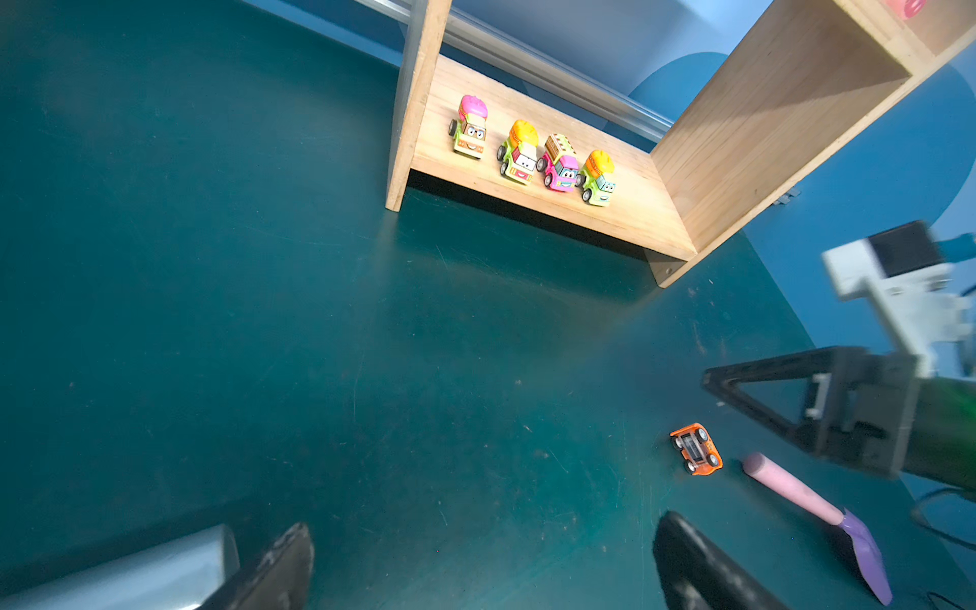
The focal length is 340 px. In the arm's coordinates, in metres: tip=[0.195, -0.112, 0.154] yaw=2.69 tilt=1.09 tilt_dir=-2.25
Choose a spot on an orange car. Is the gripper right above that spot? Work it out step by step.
Orange car: pixel (696, 449)
Where the gripper would land: (380, 557)
Offset right in the picture ≈ 0.288 m
Offset up in the picture ≈ 0.085 m
Picture right, in the arm's axes = (cos(yaw), sin(yaw)) = (cos(2.69), sin(2.69)) = (-0.900, 0.436)
Picture up, in the arm's axes = (-sin(yaw), cos(yaw)) = (-0.436, -0.900)
Move = offset right * picture right + offset up * picture up = 0.288 * (-0.900, 0.436) + 0.085 * (-0.436, -0.900) = (-0.296, 0.049) m
New position = tip + move = (0.195, -0.112) + (-0.296, 0.049) = (-0.101, -0.063) m
Distance to move = sqrt((-0.296)^2 + 0.049^2) = 0.300 m
Lined up (within 0.02 m)? 0.300 >= 0.02, so no
